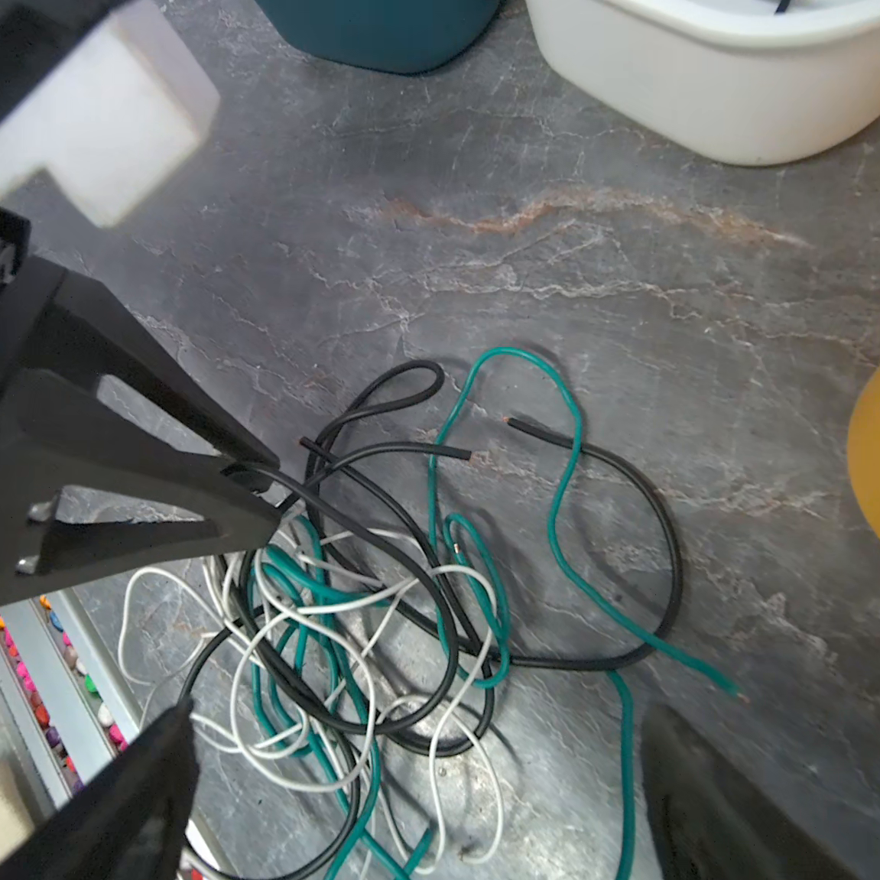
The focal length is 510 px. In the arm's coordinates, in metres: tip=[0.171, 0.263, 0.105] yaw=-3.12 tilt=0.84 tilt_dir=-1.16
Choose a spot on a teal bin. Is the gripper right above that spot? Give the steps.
Teal bin: pixel (401, 36)
Where the gripper would land: (513, 674)
Offset right in the picture: about -0.032 m
Offset up in the picture: about 0.253 m
Picture right, in the arm's axes = (cos(yaw), sin(yaw)) = (cos(-3.12), sin(-3.12)) = (-1.000, -0.022)
Picture up, in the arm's axes = (-sin(yaw), cos(yaw)) = (0.022, -1.000)
Move = offset right * picture right + offset up * picture up = -0.032 * (-1.000, -0.022) + 0.253 * (0.022, -1.000) = (0.038, -0.252) m
Target = tip + move = (0.171, 0.263) + (0.038, -0.252) = (0.209, 0.011) m
Length of the move = sqrt(0.038^2 + (-0.252)^2) = 0.255 m
Lined up (within 0.02 m)? 0.255 >= 0.02, so no
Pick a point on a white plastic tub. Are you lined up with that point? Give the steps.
White plastic tub: pixel (757, 87)
Where the gripper would land: (513, 674)
Offset right in the picture: about 0.088 m
Offset up in the picture: about 0.154 m
Picture right, in the arm's axes = (cos(yaw), sin(yaw)) = (cos(-3.12), sin(-3.12)) = (-1.000, -0.022)
Picture up, in the arm's axes = (-sin(yaw), cos(yaw)) = (0.022, -1.000)
Move = offset right * picture right + offset up * picture up = 0.088 * (-1.000, -0.022) + 0.154 * (0.022, -1.000) = (-0.085, -0.156) m
Target = tip + move = (0.171, 0.263) + (-0.085, -0.156) = (0.086, 0.107) m
Length of the move = sqrt((-0.085)^2 + (-0.156)^2) = 0.178 m
Lined up (within 0.02 m)? 0.178 >= 0.02, so no
